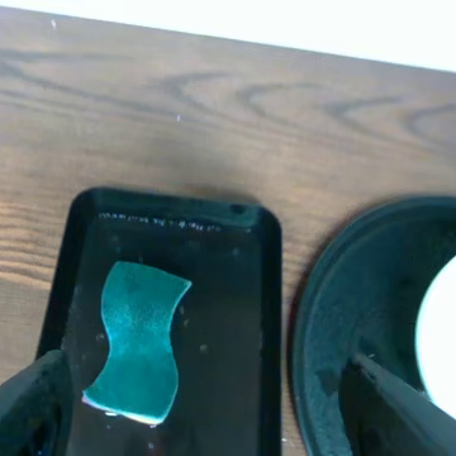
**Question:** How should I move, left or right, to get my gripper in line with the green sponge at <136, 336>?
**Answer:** Left

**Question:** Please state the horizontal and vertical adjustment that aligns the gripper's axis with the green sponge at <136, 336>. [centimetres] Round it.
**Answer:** Left 5 centimeters / down 15 centimeters

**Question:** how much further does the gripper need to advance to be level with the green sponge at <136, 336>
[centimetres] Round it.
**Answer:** About 18 centimeters

